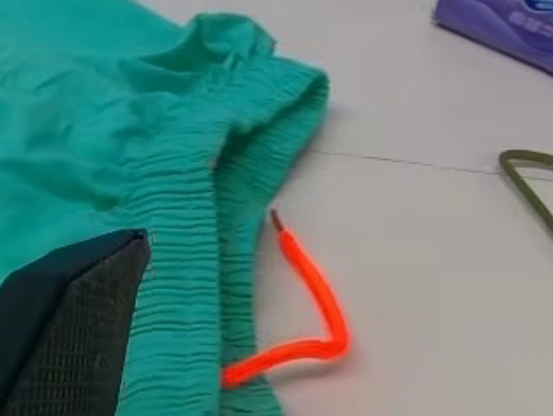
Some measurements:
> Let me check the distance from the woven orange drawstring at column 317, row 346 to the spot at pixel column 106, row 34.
178 mm.
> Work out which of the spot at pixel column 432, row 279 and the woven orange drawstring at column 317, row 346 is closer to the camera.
The woven orange drawstring at column 317, row 346.
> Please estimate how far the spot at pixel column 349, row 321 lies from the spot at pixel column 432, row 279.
38 mm.
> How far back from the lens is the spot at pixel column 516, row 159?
296 mm.
